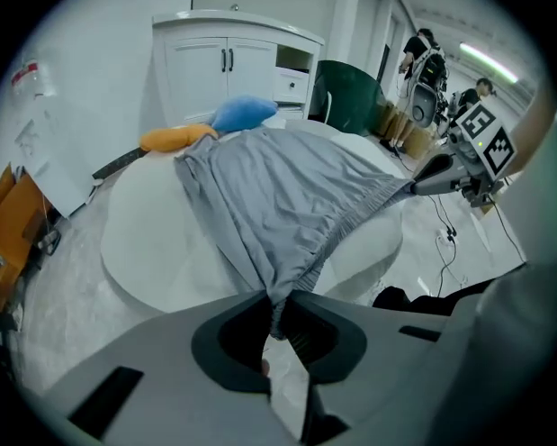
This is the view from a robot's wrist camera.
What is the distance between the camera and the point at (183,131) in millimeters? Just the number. 332
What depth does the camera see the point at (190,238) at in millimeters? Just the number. 161
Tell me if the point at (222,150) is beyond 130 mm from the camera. yes
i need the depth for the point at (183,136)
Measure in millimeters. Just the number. 333
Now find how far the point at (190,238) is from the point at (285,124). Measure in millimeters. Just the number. 682
